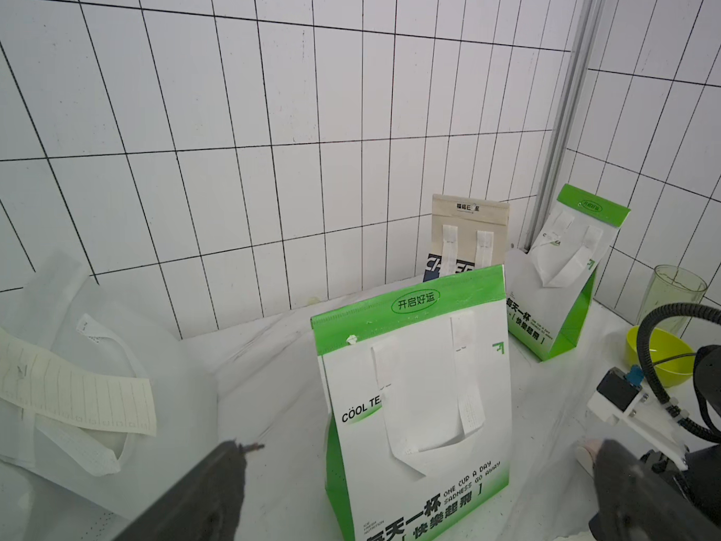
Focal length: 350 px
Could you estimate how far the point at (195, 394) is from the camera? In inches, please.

I'd estimate 19.3 inches.

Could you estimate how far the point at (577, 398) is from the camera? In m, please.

It's about 0.520 metres away.

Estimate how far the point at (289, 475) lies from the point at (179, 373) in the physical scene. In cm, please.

approx 18.1 centimetres

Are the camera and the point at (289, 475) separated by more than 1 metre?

nope

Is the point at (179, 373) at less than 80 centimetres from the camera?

yep

